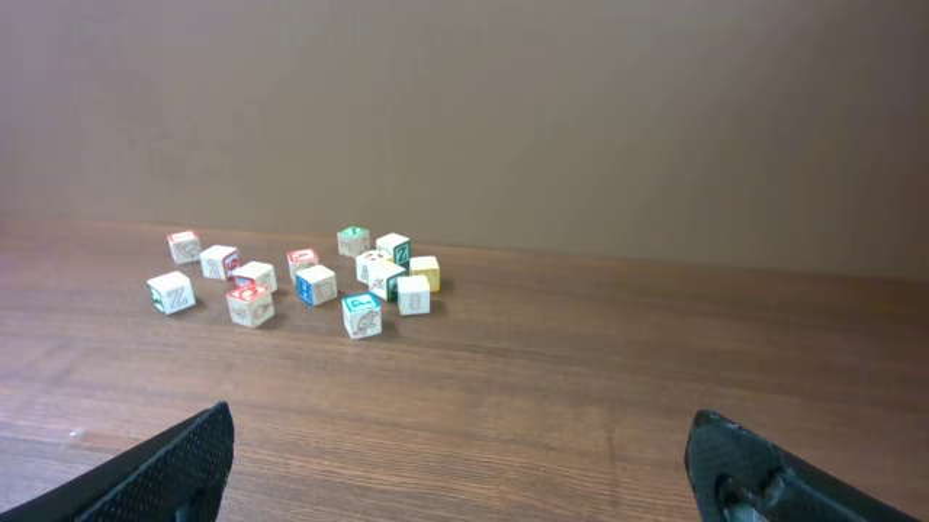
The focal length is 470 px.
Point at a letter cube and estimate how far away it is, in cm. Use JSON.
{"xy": [359, 305], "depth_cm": 43.4}
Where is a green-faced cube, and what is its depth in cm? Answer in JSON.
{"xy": [392, 244], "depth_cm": 55.4}
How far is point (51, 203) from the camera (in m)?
0.70
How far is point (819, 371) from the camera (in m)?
0.41
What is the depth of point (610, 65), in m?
0.53
